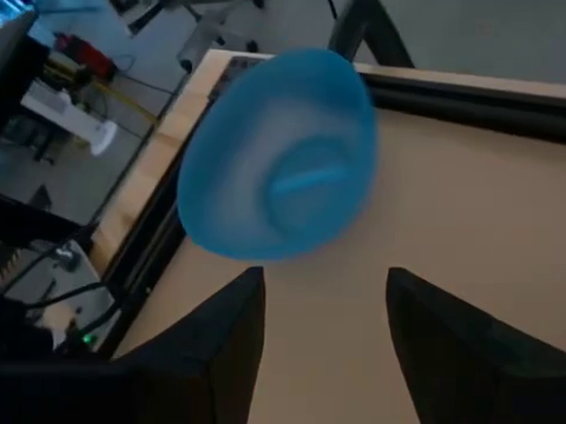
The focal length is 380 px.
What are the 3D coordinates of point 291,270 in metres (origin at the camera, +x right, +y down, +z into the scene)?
(0.007, 0.045, 0.298)

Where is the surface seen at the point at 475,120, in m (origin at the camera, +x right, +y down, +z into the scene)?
(0.129, -0.061, 0.253)

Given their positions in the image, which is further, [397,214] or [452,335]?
[397,214]

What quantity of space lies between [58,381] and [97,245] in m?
0.498

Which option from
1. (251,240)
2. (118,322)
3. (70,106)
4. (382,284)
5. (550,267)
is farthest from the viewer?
(70,106)

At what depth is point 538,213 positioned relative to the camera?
0.692 feet

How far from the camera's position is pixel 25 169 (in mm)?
3204

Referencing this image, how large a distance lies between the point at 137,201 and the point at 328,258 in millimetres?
285

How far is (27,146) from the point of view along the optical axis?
10.942 feet

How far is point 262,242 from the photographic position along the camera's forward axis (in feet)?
1.002

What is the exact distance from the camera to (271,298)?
299 mm

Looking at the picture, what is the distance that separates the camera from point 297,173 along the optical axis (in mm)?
334

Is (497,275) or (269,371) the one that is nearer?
(497,275)

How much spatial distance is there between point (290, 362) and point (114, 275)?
23.6 cm

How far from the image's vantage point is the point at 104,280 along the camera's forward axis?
40.9cm

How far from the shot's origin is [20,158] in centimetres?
338.1

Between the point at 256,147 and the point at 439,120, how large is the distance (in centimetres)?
16.1

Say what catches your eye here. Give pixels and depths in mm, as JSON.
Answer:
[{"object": "tan desk", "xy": [499, 224], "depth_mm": 221}]
